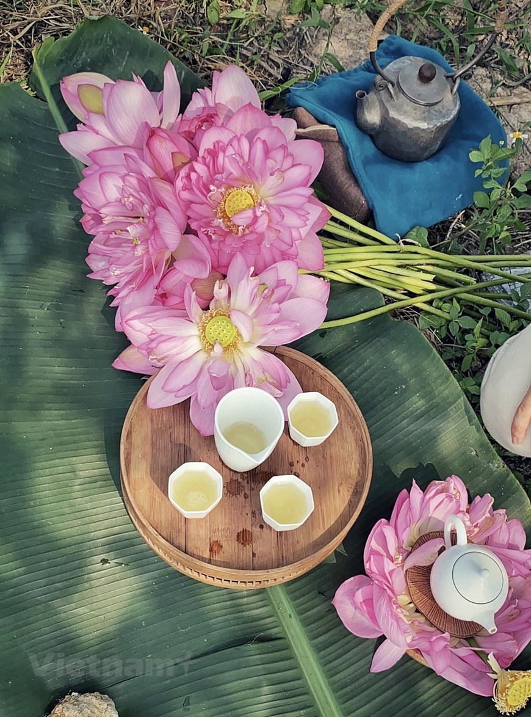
Query: how long the white porcelain teapot at (469, 579) in real life
Round it.
Result: 13 cm
Query: What's the actual width across the round bamboo tray at (238, 507)? Round it.
Result: 29 cm
Query: Does the teacup filled with tea at (286, 502) fit in 3 cm of space side to side? Return a boolean.
Result: false
Query: Is the brown woven disc at (428, 598) more than 23 cm in width? Return a boolean.
Result: false
Query: For my lab report, what is the width of the blue folded cloth at (395, 177)? Round it.
Result: 29 cm
